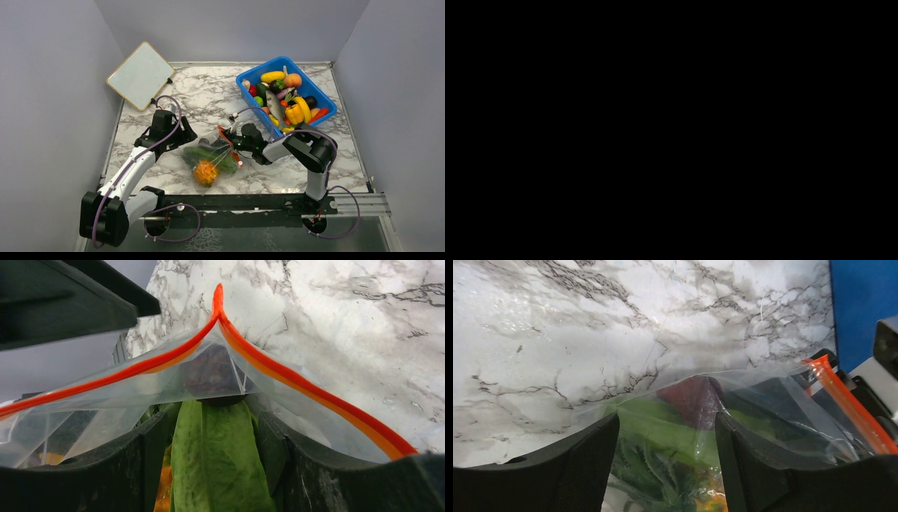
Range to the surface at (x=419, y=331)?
The depth is 116 mm.
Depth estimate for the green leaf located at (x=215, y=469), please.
130 mm, roughly.
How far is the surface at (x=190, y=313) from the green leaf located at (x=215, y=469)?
Straight line: 242 mm.
